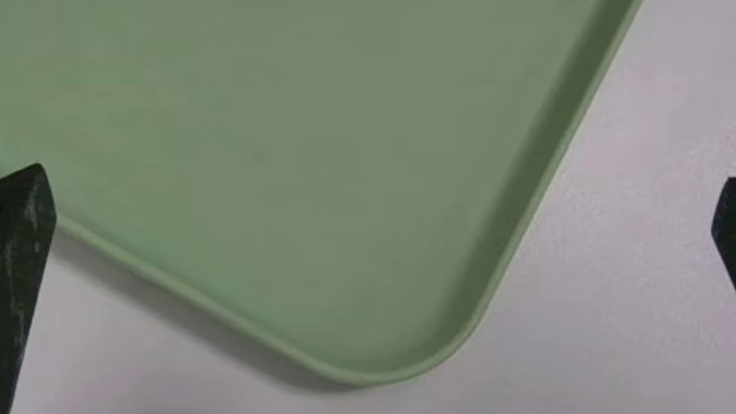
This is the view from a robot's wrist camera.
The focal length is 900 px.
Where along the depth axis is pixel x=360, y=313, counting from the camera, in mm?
240mm.
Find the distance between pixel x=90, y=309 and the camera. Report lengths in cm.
About 22.7cm from the camera.
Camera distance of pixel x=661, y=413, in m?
The camera is 0.261m from pixel x=661, y=413.
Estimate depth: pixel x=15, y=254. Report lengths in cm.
Somewhere near 10.1cm.
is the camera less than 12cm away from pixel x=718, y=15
No.
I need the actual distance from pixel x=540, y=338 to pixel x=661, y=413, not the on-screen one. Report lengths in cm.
It's about 4.3cm.
